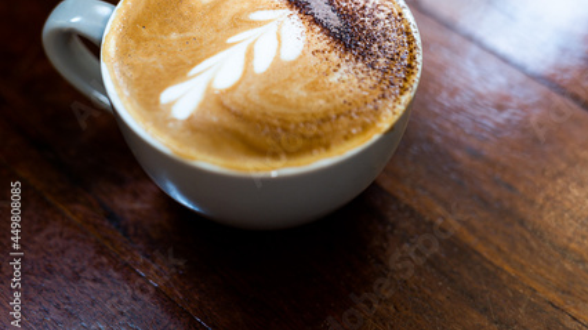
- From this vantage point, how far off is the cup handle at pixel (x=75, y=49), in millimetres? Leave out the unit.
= 320
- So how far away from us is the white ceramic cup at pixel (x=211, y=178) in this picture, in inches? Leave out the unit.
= 10.6
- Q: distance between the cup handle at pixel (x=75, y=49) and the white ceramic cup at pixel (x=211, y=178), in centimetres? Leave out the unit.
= 8.4
